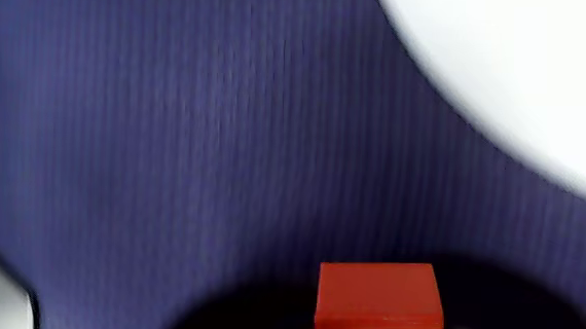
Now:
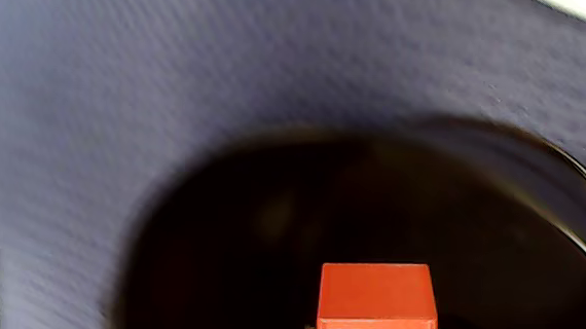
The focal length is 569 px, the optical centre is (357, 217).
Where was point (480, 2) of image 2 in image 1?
[487, 147]
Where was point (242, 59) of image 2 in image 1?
[266, 172]
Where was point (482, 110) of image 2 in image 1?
[478, 249]
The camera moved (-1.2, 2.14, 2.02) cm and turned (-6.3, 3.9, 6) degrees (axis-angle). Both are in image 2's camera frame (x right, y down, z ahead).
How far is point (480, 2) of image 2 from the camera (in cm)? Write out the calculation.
Match in image 1: (487, 147)
Lens distortion: too large to triangulate
Depth by eye ≈ 16.9 cm
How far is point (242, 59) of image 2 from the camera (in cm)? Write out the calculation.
Match in image 1: (266, 172)
Lens distortion: too large to triangulate
Depth by eye ≈ 20.2 cm
